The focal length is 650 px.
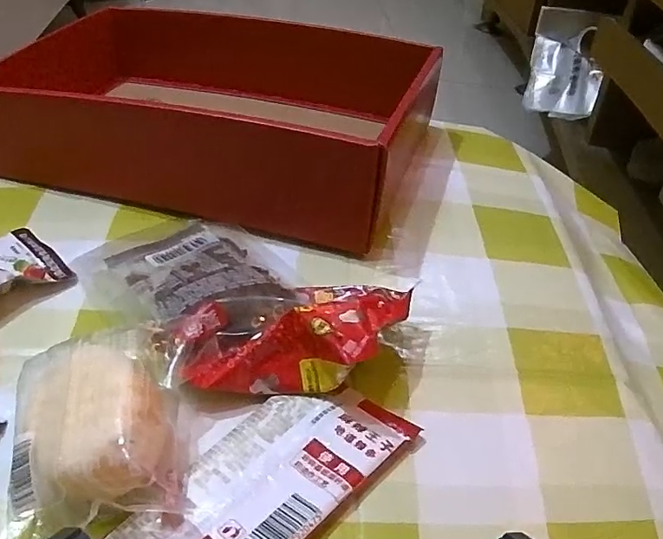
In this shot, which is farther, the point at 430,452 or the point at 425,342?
the point at 425,342

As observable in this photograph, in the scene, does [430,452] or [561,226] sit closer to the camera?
[430,452]

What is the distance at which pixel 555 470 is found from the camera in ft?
0.872

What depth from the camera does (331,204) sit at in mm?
341

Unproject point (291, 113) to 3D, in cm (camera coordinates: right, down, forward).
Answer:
(-2.9, -12.1, 49.1)

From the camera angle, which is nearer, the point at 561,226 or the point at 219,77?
the point at 561,226

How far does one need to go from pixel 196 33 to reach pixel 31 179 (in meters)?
0.186

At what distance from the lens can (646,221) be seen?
0.704 m

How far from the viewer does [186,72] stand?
51.6cm

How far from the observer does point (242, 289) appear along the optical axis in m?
0.299

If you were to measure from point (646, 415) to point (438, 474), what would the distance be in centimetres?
12.1

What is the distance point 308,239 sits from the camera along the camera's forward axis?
14.09 inches

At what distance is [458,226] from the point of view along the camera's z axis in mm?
395

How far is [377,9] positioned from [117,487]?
4.989ft

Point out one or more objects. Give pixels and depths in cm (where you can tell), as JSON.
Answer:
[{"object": "bun packet", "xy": [94, 427], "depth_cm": 21.8}, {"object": "dark clear packet", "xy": [198, 270]}, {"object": "red chip bag", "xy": [294, 340], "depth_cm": 27.5}, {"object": "empty red box", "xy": [198, 131], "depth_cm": 33.8}, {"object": "red-and-white packet", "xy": [276, 488], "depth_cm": 24.0}]

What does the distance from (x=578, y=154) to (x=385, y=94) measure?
1.409 feet

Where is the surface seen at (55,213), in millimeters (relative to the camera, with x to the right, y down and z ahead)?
(-170, -40, 378)

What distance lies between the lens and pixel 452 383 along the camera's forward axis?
0.299m
